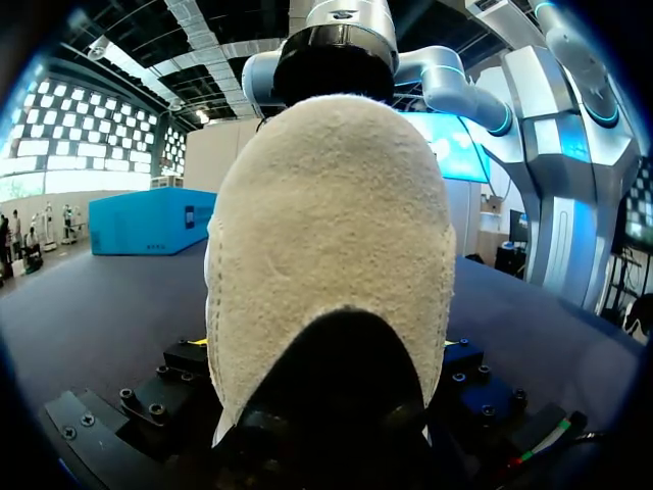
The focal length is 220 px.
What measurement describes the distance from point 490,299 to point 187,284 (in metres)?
0.390

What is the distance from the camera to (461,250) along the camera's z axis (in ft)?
7.996

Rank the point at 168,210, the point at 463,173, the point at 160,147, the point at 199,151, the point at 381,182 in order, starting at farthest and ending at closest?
the point at 160,147 > the point at 199,151 > the point at 463,173 > the point at 168,210 > the point at 381,182

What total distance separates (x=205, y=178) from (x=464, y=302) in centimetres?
270.6

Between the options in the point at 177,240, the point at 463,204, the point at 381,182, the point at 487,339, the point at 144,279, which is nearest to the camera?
the point at 381,182

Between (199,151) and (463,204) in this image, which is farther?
(463,204)

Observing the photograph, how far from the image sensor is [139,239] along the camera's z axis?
0.339m

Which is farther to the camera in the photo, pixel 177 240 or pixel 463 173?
pixel 463 173

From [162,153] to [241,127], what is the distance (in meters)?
4.507

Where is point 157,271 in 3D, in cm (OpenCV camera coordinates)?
(-27.0, 3.4, 27.1)

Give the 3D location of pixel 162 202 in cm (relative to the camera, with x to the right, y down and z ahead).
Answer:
(-32.5, -9.5, 33.7)

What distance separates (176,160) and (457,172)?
6655 mm

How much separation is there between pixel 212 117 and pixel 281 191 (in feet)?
23.663

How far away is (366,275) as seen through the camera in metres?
0.055

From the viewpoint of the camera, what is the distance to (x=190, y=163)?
2.148 m

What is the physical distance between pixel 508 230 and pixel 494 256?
496 mm

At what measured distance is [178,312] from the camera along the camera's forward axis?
167 mm

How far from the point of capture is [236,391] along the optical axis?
0.052 meters

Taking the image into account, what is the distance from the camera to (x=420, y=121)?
62.66 inches

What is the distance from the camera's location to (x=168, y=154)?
4578 mm

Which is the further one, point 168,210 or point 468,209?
point 468,209

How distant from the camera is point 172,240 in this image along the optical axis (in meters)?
0.369

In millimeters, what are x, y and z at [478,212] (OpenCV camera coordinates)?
(2070, -503, 2352)
